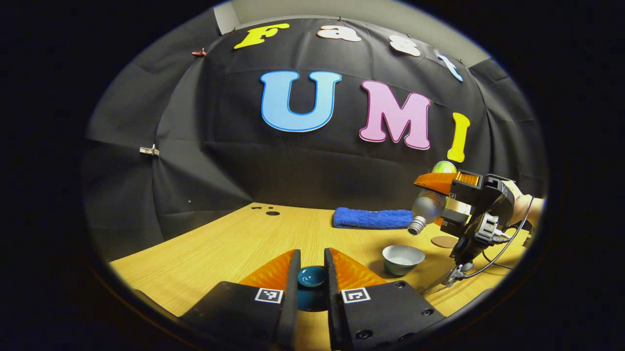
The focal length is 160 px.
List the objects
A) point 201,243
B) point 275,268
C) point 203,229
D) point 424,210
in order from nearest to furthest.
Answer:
point 275,268
point 424,210
point 201,243
point 203,229

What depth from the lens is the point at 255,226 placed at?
40.7 centimetres

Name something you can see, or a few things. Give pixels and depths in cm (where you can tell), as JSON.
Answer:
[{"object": "round brown coaster", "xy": [443, 241]}, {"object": "open teacup", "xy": [403, 259], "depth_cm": 20.9}, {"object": "folded blue towel", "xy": [373, 218], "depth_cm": 50.4}, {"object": "wooden table", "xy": [234, 249], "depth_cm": 25.7}, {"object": "dark teal teacup lid", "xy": [311, 277], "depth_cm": 9.8}, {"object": "water bottle", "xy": [426, 206]}]

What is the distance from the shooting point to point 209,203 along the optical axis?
1.995ft

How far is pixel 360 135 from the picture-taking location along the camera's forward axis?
0.580 m

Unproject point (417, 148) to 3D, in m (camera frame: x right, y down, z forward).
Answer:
(0.482, -0.151, 0.575)

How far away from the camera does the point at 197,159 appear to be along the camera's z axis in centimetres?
55.5

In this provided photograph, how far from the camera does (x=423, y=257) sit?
0.581 ft

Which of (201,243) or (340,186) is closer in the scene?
(201,243)

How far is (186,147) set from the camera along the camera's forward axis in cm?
50.3

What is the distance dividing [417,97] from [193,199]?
1200 mm

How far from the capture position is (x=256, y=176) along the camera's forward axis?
0.632m

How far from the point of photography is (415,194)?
0.633 metres

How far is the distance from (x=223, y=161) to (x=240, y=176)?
11.3cm

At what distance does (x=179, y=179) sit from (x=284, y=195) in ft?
1.617

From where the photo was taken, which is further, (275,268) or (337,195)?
(337,195)

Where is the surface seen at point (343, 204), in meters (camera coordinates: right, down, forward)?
(0.135, 0.137, 0.656)

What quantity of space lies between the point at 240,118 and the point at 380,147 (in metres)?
0.601
